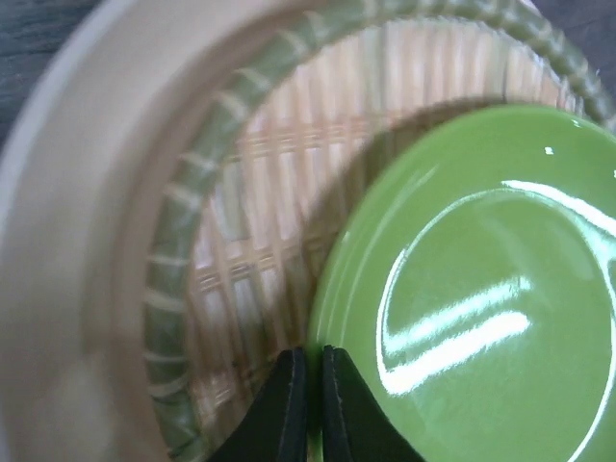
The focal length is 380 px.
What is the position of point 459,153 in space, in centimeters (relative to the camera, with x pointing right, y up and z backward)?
(4.4, 2.4, -11.3)

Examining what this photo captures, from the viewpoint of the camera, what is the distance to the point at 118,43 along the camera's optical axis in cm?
9.2

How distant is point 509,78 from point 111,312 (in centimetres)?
13.9

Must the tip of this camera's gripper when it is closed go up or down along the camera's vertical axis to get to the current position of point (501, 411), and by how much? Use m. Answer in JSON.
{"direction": "down", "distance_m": 0.026}

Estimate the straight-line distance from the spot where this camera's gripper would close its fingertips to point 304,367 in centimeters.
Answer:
1.7

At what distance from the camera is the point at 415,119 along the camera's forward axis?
111 mm

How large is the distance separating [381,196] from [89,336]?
82mm

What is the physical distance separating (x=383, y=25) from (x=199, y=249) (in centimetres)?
7.6

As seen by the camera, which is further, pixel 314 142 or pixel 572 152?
pixel 572 152

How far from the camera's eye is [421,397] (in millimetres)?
114

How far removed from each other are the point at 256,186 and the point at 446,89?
6.7cm

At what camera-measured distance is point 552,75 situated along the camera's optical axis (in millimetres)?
131

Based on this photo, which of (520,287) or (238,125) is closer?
(238,125)

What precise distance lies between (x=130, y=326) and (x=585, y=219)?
159 millimetres

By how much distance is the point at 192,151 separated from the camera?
8.3 cm

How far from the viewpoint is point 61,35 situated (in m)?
0.089

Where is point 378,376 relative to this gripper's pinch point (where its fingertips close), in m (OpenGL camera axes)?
(0.019, -0.006, -0.013)

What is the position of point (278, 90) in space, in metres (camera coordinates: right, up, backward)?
(-0.008, 0.034, -0.090)

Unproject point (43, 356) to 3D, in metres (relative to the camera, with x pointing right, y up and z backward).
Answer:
(-0.063, -0.029, -0.088)

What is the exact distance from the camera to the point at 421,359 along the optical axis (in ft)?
0.374

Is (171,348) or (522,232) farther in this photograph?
(522,232)

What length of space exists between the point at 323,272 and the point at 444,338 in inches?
1.87

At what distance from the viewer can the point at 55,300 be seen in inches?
3.50

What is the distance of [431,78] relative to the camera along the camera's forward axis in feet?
0.365

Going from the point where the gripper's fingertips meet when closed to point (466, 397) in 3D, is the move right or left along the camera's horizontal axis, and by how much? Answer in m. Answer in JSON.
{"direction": "right", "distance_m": 0.049}
